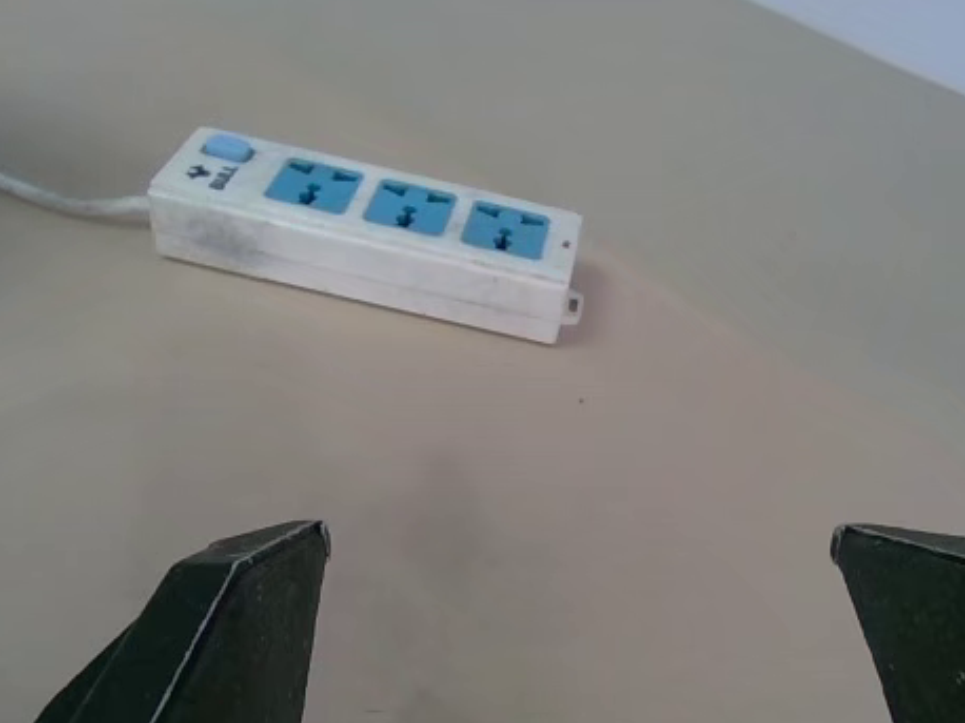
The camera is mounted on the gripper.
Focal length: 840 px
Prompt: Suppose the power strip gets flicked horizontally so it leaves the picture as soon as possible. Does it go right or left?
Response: left

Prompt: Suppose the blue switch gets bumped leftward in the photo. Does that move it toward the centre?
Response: no

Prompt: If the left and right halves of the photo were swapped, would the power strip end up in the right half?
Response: yes

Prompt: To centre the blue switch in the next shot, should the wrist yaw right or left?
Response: left

